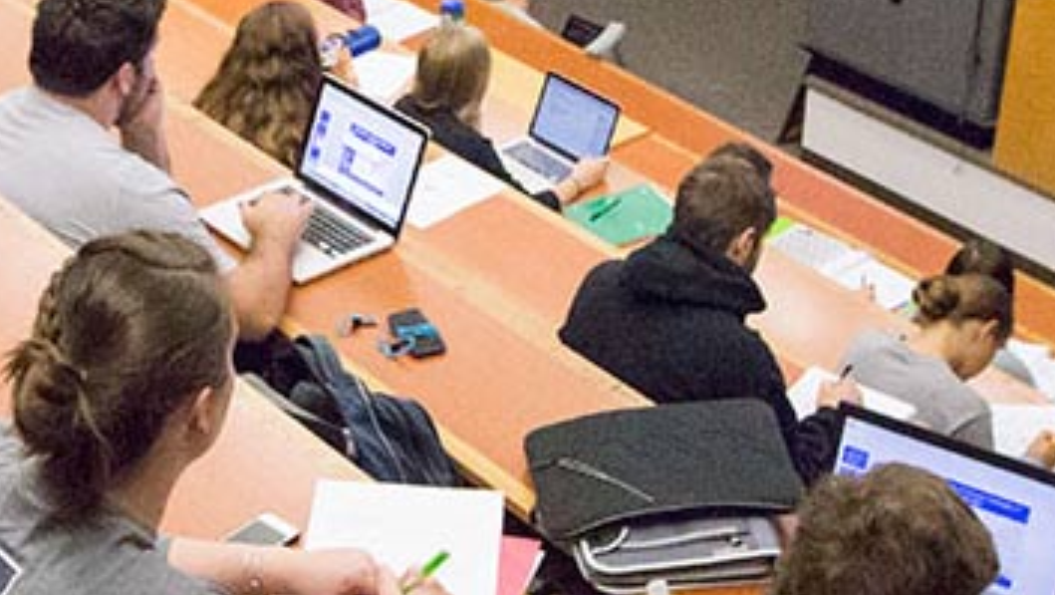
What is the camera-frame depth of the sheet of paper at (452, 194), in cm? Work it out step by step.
Opposite edges: (433, 148), (508, 190)
True span across the view ≈ 20.2 cm
Span in pixels = √((508 − 433)² + (190 − 148)²) = 86 px
Focal length ≈ 1970 px
Distance from the camera = focal length × true span / span in pixels = 1970 × 20.2 / 86 = 462.7 cm
